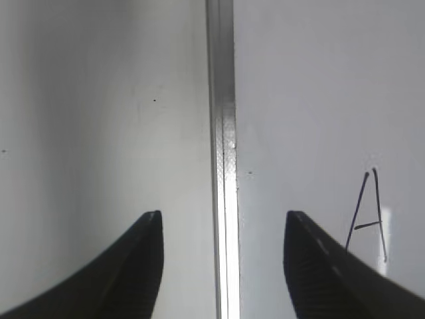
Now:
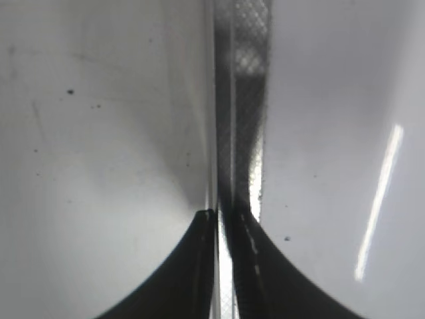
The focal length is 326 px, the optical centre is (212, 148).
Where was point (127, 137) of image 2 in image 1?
[171, 120]
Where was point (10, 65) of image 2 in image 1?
[135, 92]
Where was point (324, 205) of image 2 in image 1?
[251, 153]
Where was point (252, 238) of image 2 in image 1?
on the gripper
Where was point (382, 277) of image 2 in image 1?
[287, 198]
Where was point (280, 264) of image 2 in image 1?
on the gripper
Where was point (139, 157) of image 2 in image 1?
[175, 129]
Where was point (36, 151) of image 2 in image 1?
[137, 125]
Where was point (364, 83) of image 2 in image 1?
[257, 100]
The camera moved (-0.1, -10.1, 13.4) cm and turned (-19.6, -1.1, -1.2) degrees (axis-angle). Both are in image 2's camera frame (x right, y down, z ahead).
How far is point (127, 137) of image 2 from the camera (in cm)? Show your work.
Same point in image 1: (171, 120)
Lens distortion: small
With the camera's turn undone = (171, 120) rotated by (19.6, 1.1, 1.2) degrees = (176, -1)
Parallax in y = -1 − 137 = -138 px
Pixels from centre = -1 − 148 = -149 px
Depth = (focal length × move down − pixels from centre × move ahead) ÷ parallax = (326 × (-10.1) − (-149) × 13.4) ÷ (-138) = (-3292.6 − (-1996.6)) ÷ (-138) = -1296 ÷ (-138) = 9.4 cm
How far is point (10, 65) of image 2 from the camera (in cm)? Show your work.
Same point in image 1: (135, 92)
Lens distortion: small
With the camera's turn undone = (135, 92) rotated by (19.6, 1.1, 1.2) degrees = (135, -37)
Parallax in x = 135 − 10 = 125 px
Pixels from centre = 135 − 212 = -77 px
Depth = (focal length × move right − pixels from centre × move ahead) ÷ parallax = (326 × (-0.1) − (-77) × 13.4) ÷ 125 = (-32.6 − (-1031.8)) ÷ 125 = 999.2 ÷ 125 = 8.0 cm
